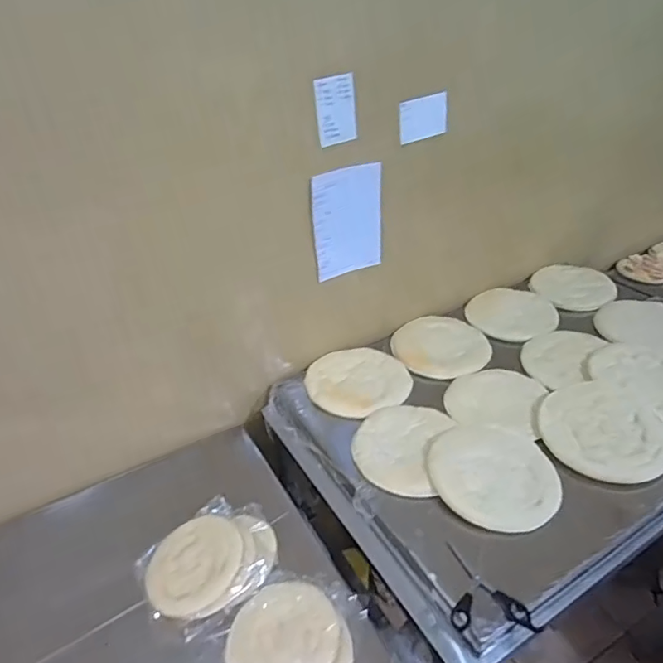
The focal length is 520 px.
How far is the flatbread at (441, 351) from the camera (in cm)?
113.2
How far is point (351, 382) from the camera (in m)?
1.047
